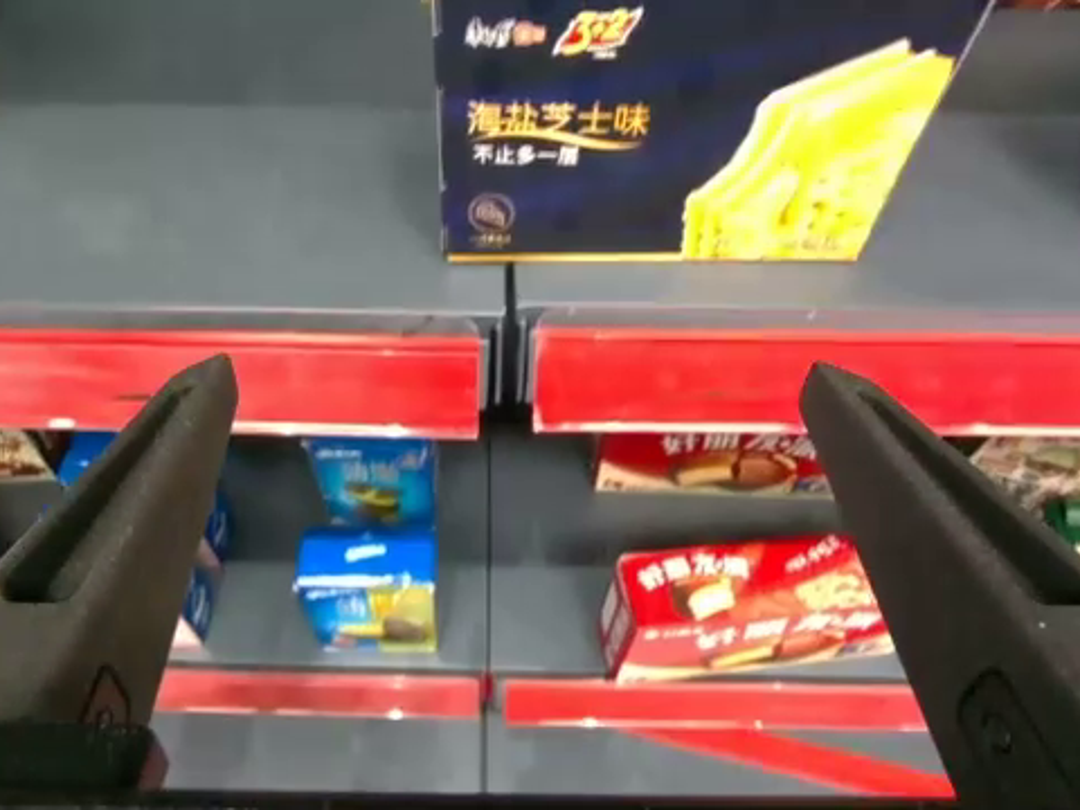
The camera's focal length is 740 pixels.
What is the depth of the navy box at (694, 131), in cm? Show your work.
Real size ≈ 15.5 cm
Endpoints: (437, 131), (921, 131)
Apparent size = 921 - 437 = 484 px
Depth = focal length * real size / apparent size = 740 * 15.5 / 484 = 23.7 cm
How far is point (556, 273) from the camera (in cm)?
27.4
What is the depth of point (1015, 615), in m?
0.074
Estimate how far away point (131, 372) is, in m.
0.270
